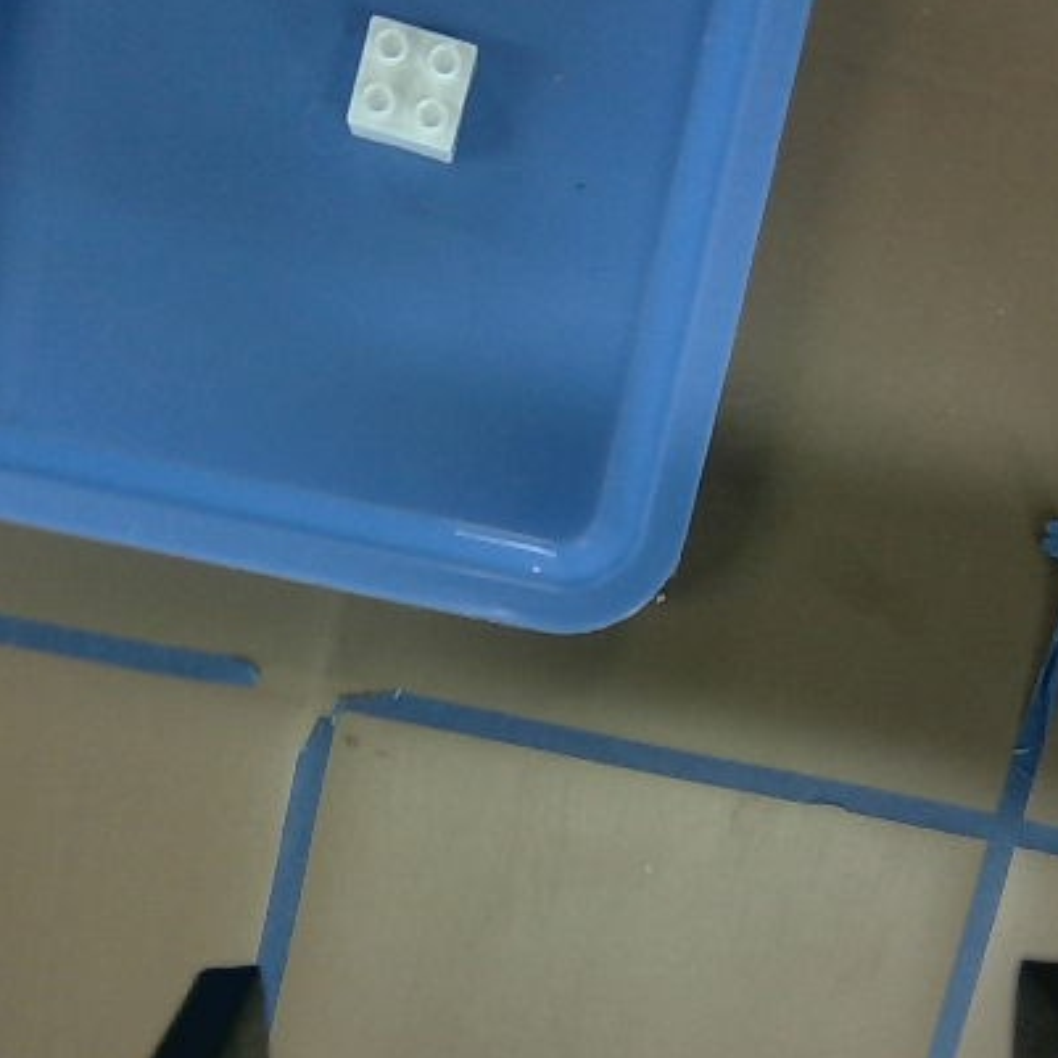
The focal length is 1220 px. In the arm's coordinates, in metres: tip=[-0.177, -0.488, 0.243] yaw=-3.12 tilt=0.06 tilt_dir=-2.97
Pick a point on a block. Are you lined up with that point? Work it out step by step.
Block: pixel (412, 88)
Spot straight below the gripper: (549, 635)
Offset right in the picture ≈ -0.037 m
Offset up in the picture ≈ 0.171 m
Picture right, in the arm's axes = (cos(yaw), sin(yaw)) = (cos(-3.12), sin(-3.12)) = (-1.000, -0.022)
Picture up, in the arm's axes = (-sin(yaw), cos(yaw)) = (0.022, -1.000)
Move = offset right × picture right + offset up × picture up = -0.037 × (-1.000, -0.022) + 0.171 × (0.022, -1.000) = (0.041, -0.170) m
Target = tip + move = (-0.177, -0.488) + (0.041, -0.170) = (-0.136, -0.658) m
Length of the move = √(0.041² + (-0.170)²) = 0.175 m
Lined up (within 0.02 m)? 0.175 ≥ 0.02, so no
